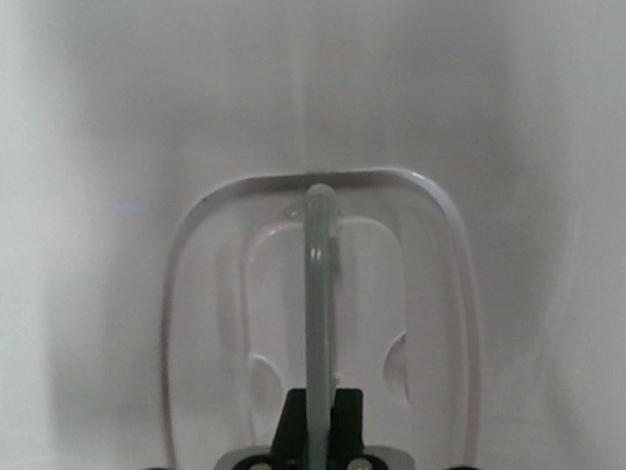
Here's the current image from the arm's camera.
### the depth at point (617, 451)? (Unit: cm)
roughly 20 centimetres

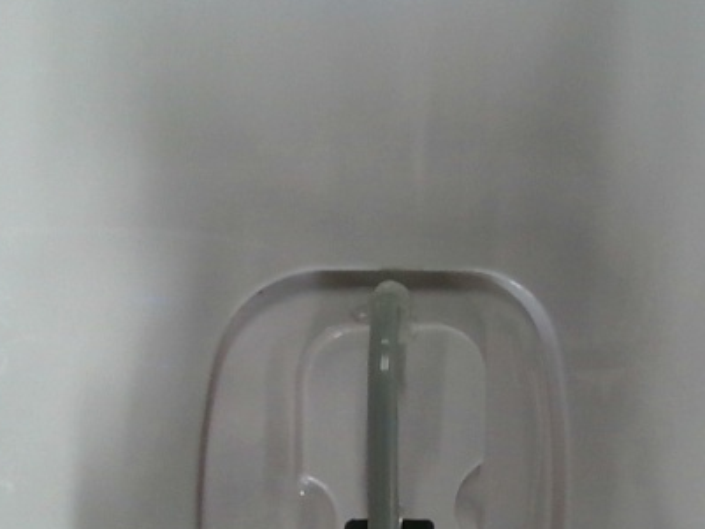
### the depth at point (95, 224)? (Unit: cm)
roughly 18 centimetres

